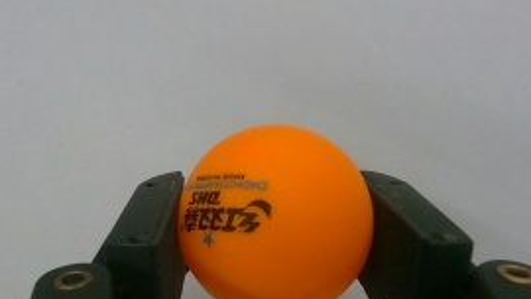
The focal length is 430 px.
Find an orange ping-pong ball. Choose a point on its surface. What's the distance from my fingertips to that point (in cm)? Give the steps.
Where the fingertips would meet: pixel (273, 241), depth ~ 11.2 cm
Orange ping-pong ball: pixel (276, 211), depth ~ 7.6 cm
Ahead = object depth - fingertip depth = 7.6 - 11.2 = -3.6 cm
Right of the fingertips ~ -0.2 cm
Down from the fingertips ~ -0.7 cm
Distance = sqrt(ahead**2 + right**2 + down**2) = sqrt((-3.6)**2 + (-0.2)**2 + (-0.7)**2) = 3.7 cm
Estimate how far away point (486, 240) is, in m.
0.137
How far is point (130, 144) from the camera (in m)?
0.172
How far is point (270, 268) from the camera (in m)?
0.077
